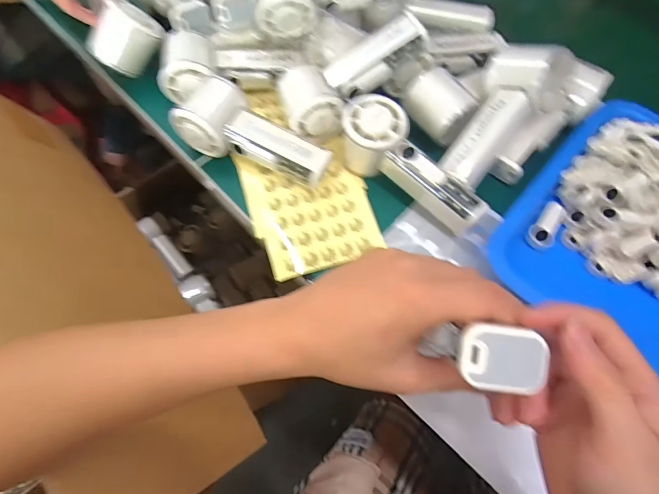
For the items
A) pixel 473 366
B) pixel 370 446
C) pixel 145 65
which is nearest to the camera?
pixel 473 366

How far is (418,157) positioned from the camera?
348 mm

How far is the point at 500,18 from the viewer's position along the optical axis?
3.866 feet

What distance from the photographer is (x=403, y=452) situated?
1.579 ft

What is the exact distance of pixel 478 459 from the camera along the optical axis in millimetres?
293

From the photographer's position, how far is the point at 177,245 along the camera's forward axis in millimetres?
795

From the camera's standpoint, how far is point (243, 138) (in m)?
0.370

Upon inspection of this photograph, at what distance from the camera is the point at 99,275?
361 millimetres

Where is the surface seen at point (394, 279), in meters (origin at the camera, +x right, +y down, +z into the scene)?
(0.034, 0.017, 0.202)

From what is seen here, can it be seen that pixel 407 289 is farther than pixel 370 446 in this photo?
No

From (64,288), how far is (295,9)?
0.328 m

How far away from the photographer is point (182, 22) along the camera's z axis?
1.349ft

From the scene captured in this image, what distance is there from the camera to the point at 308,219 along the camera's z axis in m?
0.371

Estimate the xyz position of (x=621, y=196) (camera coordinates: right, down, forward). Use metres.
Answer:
(0.265, -0.046, 0.351)

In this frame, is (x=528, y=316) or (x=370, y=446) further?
(x=370, y=446)

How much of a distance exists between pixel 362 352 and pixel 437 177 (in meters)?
0.200

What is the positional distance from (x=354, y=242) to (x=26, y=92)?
37.55 inches

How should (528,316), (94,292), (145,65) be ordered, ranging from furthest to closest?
1. (145,65)
2. (94,292)
3. (528,316)

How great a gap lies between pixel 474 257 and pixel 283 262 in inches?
6.86

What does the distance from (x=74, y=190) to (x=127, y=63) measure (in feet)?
0.486

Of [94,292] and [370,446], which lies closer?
[94,292]

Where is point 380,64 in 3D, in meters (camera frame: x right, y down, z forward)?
(0.049, -0.175, 0.370)

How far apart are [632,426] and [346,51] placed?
369 millimetres
